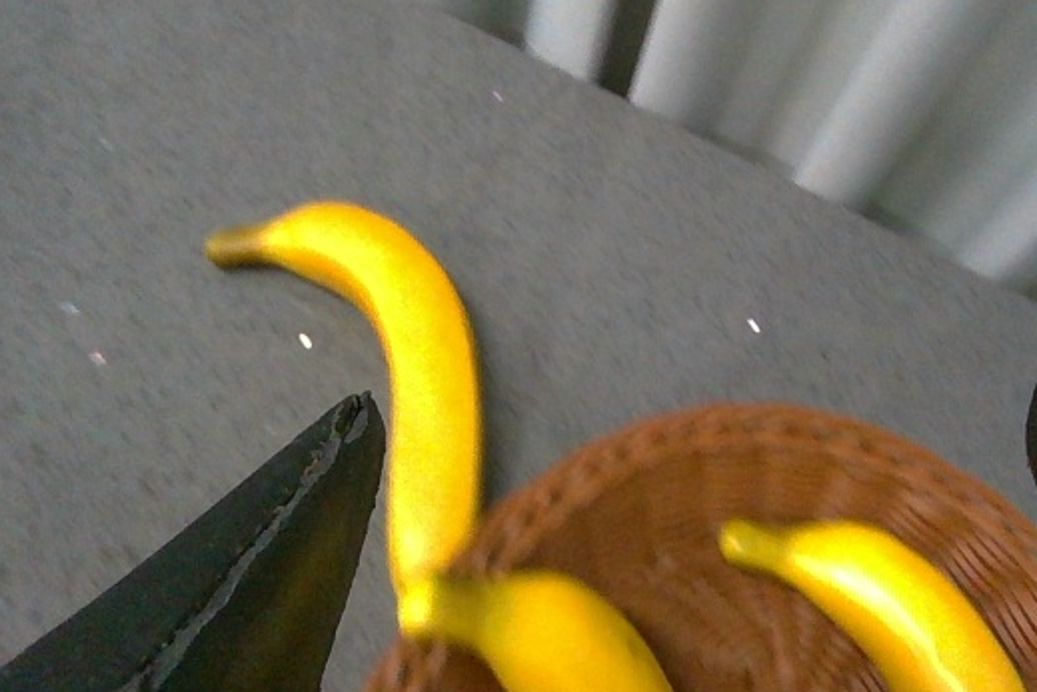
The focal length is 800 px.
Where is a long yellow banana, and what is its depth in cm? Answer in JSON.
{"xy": [556, 643], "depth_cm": 21.5}
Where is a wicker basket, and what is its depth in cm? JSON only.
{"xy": [626, 513], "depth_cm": 27.7}
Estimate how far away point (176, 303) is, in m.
0.336
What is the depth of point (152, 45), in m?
0.432
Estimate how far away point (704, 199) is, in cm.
45.5
